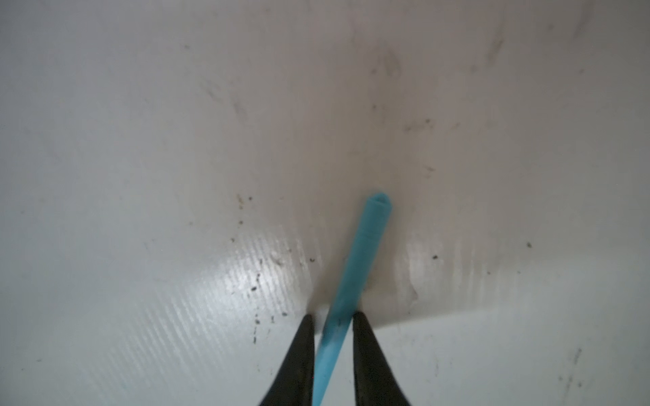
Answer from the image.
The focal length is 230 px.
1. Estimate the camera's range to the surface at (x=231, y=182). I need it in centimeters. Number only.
7.7
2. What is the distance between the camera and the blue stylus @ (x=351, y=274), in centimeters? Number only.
8.6
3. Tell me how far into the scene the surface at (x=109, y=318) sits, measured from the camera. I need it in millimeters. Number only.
93
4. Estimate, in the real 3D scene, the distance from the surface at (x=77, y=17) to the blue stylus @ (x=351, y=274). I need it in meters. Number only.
0.109
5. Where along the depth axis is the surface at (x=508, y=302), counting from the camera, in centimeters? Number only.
9.2
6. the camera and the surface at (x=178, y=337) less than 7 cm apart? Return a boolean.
false
